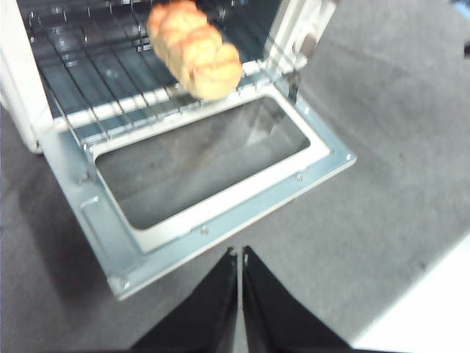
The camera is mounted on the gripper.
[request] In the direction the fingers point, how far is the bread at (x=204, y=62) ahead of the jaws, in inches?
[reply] 8.1 in in the pointing direction.
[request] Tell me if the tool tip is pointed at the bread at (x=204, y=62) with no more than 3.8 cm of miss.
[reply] No.
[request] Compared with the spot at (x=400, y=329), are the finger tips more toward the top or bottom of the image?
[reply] The finger tips are closer to the top edge than the spot at (x=400, y=329).
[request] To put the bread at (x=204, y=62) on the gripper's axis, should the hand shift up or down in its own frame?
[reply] Shift up.
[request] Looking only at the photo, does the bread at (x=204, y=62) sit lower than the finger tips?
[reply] No.
